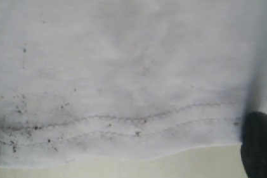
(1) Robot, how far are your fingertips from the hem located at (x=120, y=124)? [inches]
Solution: 0.2 in
